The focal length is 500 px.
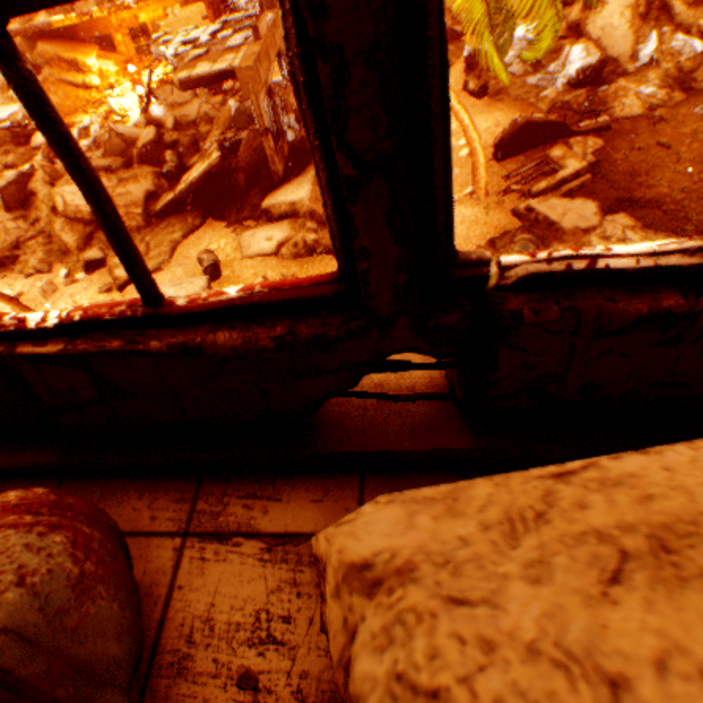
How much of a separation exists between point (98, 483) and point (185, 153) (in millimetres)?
18434

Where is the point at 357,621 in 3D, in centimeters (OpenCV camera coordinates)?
(1, 47, 85)

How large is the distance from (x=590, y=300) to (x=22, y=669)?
134 cm

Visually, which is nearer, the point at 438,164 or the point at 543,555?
the point at 543,555

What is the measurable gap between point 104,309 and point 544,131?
16.1 m

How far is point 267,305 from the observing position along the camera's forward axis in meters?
1.37

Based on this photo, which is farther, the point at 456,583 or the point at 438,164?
the point at 438,164

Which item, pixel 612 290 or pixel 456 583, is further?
pixel 612 290

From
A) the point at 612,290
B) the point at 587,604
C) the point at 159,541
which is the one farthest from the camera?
the point at 159,541

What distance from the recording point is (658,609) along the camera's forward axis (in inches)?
30.9

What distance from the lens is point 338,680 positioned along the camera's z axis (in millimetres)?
830

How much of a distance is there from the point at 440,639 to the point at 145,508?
1.20 m

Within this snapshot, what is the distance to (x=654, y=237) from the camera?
1242cm

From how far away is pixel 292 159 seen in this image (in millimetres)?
16079

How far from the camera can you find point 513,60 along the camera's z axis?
18.3 meters

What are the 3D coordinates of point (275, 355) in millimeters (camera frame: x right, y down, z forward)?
(-217, 13, 1393)

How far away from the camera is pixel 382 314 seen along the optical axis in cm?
128

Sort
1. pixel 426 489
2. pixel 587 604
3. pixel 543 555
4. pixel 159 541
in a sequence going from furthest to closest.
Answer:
pixel 159 541 > pixel 426 489 > pixel 543 555 > pixel 587 604

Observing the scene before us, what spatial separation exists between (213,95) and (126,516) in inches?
943

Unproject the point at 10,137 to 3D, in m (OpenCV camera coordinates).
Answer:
(-16.06, -9.99, 22.95)

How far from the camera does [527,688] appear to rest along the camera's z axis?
707 mm

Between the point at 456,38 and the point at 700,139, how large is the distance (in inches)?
407

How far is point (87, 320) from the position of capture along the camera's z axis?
145cm
